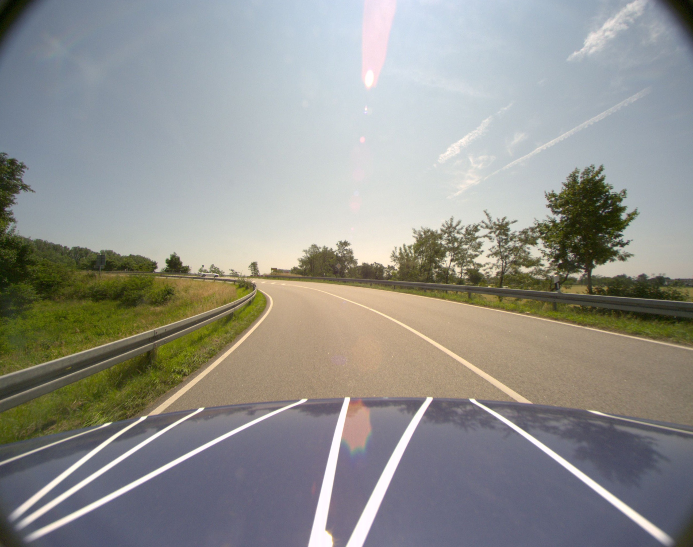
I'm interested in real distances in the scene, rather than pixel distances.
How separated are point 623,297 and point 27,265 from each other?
147 feet

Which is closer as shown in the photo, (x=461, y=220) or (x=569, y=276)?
(x=569, y=276)

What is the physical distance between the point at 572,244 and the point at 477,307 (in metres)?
5.20

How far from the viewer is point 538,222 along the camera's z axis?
35.8ft

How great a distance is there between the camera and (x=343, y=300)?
544 inches

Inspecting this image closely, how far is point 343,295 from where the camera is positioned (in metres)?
16.7

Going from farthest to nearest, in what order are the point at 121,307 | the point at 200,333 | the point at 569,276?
the point at 121,307
the point at 569,276
the point at 200,333

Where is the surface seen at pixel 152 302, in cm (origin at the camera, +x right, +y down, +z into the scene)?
(-2729, 368, 3404)

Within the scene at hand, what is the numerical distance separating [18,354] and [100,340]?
364 centimetres

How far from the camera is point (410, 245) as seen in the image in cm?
2955

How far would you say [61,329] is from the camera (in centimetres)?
2158

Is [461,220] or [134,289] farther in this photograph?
[134,289]

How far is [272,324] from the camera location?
27.5 ft

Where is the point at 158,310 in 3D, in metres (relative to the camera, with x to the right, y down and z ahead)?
(-21.84, 3.98, 28.07)

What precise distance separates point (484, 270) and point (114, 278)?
5905 cm

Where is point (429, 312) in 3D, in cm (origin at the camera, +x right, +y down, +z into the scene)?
(317, 140, 945)

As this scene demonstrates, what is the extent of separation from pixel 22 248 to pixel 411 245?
40.3m

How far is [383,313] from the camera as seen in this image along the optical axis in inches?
375

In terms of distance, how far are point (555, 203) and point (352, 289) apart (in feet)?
47.1

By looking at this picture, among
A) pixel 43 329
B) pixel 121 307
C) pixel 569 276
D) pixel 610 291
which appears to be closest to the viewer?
pixel 610 291

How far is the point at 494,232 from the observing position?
59.5 feet

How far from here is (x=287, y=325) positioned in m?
8.10

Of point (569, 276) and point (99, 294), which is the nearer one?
point (569, 276)
